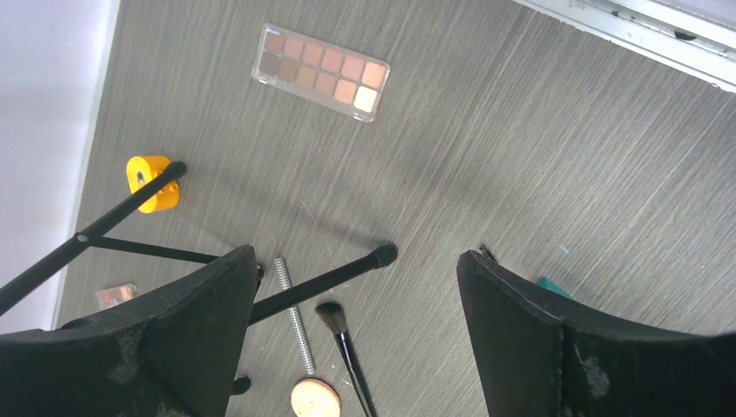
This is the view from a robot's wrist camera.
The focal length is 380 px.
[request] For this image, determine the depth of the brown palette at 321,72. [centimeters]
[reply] 34.2 cm.
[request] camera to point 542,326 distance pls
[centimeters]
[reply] 8.0 cm.
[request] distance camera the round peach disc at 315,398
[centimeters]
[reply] 40.1 cm.
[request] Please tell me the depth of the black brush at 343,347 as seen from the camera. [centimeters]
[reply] 38.1 cm.
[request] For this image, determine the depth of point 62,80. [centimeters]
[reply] 44.4 cm.
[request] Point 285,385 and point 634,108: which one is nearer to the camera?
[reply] Point 634,108.
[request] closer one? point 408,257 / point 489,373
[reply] Point 489,373.
